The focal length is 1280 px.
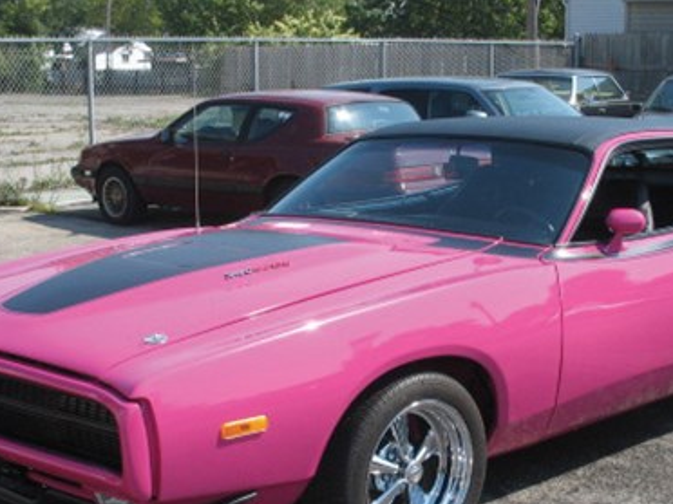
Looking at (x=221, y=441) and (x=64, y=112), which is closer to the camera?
(x=221, y=441)

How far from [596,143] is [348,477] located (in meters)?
1.95

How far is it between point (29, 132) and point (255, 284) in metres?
22.7

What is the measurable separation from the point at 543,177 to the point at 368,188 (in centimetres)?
81

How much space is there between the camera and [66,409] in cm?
378

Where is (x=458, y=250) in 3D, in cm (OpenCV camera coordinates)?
(46, -1, 475)

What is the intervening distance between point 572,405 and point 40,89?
14949 millimetres

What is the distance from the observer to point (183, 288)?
4.28 metres

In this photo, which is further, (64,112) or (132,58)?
(64,112)

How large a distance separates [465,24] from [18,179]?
117 ft

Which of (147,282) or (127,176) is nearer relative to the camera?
(147,282)

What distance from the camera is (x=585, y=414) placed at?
485 centimetres

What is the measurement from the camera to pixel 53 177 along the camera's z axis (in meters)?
16.2

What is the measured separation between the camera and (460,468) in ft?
14.3

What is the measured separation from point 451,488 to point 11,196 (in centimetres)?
1123

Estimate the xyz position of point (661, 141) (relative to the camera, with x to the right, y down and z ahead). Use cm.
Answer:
(143, -49, 558)

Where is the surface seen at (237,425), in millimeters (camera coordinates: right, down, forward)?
(-282, 497, 3666)

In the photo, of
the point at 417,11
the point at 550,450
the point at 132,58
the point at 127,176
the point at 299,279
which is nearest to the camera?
the point at 299,279

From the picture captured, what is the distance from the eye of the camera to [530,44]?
2394 centimetres

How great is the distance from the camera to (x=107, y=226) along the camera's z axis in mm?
13193

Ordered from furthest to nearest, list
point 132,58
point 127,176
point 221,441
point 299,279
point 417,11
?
point 417,11
point 132,58
point 127,176
point 299,279
point 221,441

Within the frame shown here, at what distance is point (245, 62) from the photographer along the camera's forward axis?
29454 mm

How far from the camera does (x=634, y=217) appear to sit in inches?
187
